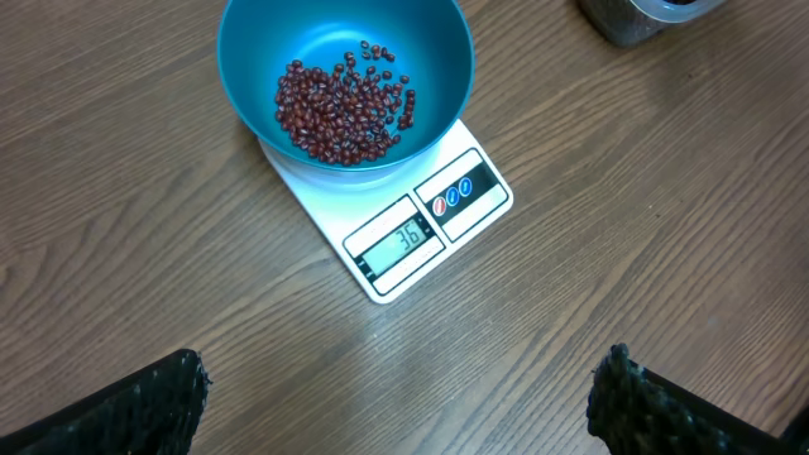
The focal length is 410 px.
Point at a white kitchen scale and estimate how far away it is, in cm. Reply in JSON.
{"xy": [397, 215], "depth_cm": 33.1}
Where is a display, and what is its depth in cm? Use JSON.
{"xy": [408, 238], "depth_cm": 33.1}
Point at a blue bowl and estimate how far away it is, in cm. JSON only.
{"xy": [276, 32], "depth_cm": 30.5}
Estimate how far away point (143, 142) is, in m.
0.335
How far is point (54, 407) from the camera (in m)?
0.290
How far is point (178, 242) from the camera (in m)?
0.324
